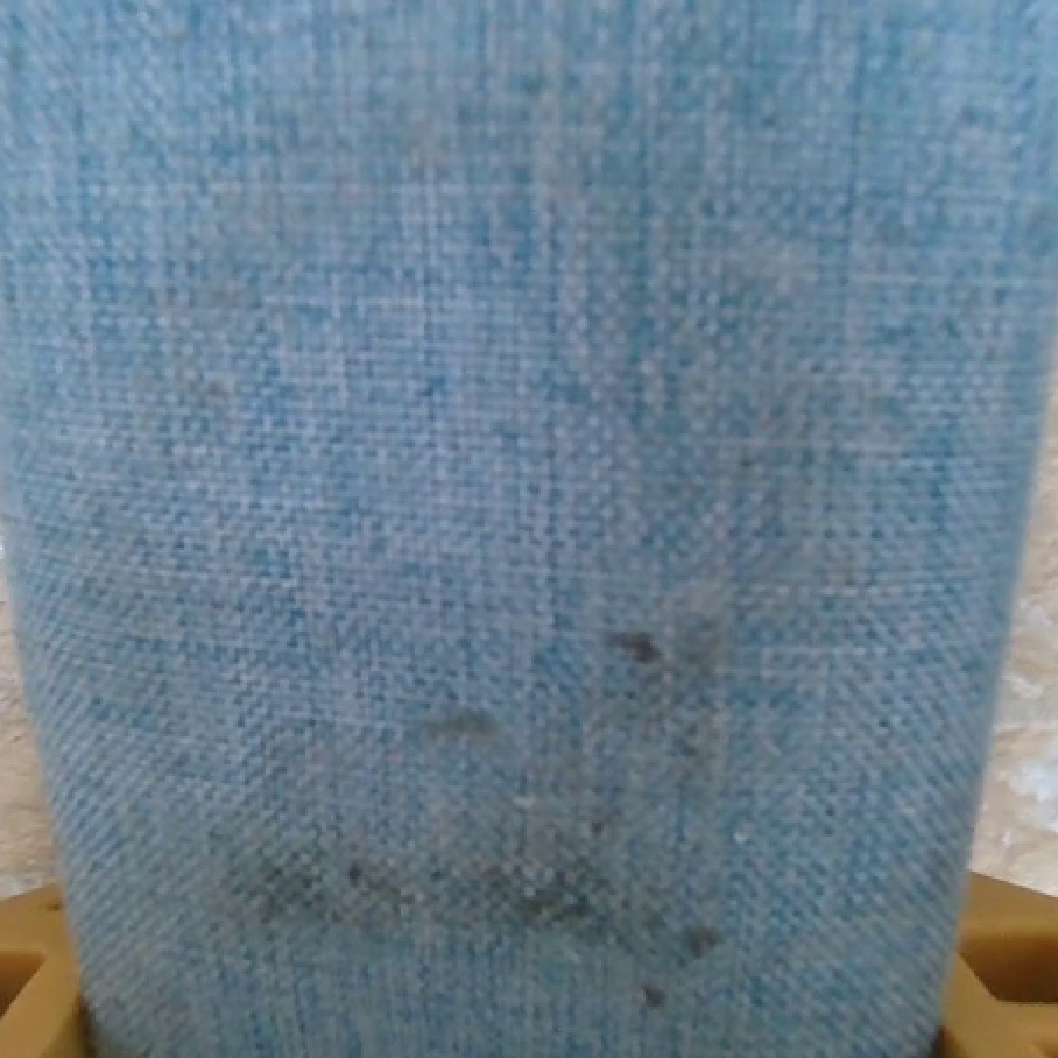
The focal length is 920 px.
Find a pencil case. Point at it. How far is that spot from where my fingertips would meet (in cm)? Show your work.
Where the fingertips would meet: at (500, 898), depth ≈ 9.3 cm
Pencil case: at (513, 469), depth ≈ 5.2 cm
Forward = object depth - fingertip depth = 5.2 - 9.3 = -4.1 cm
Right of the fingertips ≈ 0.0 cm
Down from the fingertips ≈ -4.0 cm
Straight-line distance = √(forward² + right² + down²) = √((-4.1)² + 0.0² + (-4.0)²) = 5.7 cm
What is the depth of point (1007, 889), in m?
0.077
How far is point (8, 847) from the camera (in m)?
0.092
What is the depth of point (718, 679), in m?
0.053
